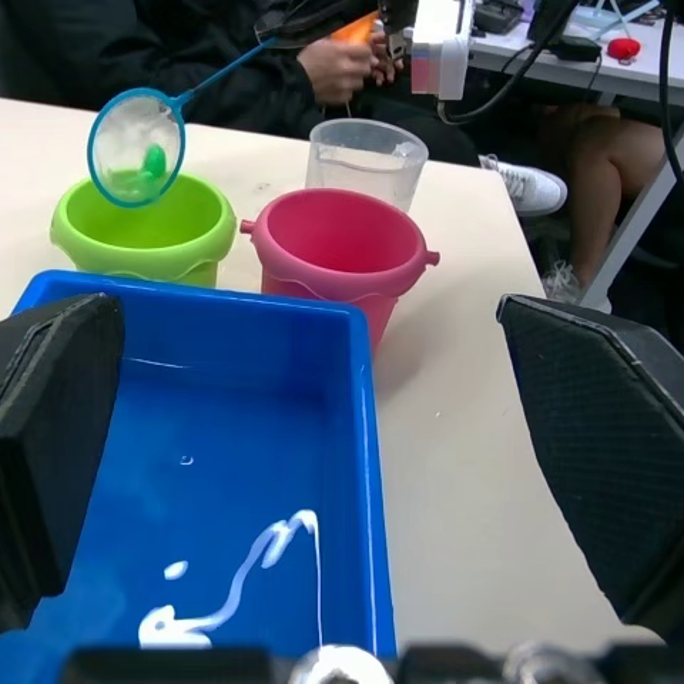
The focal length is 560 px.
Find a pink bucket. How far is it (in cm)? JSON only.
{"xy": [335, 245], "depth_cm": 39.0}
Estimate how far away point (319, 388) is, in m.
0.334
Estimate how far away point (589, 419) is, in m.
0.074
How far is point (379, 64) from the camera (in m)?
0.851
